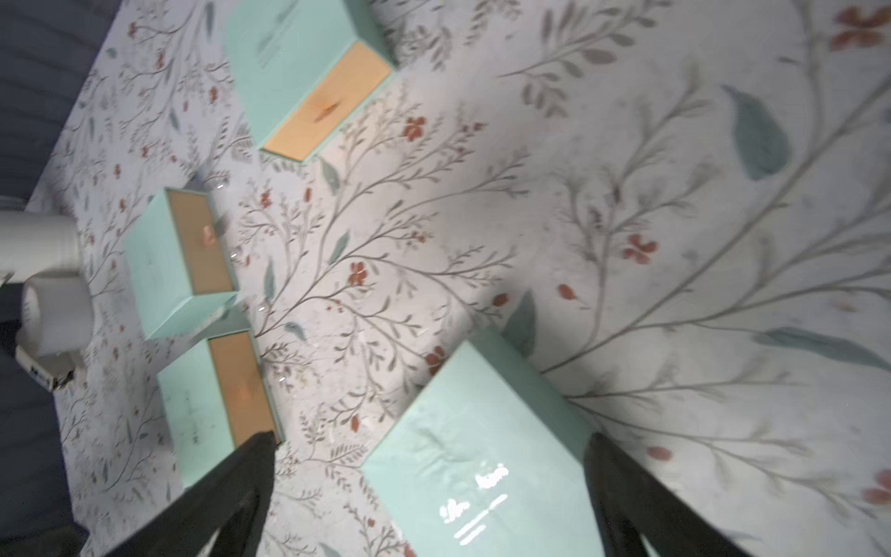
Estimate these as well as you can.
the peach fronts at (242, 385) distance (gripper tips) - 206 mm
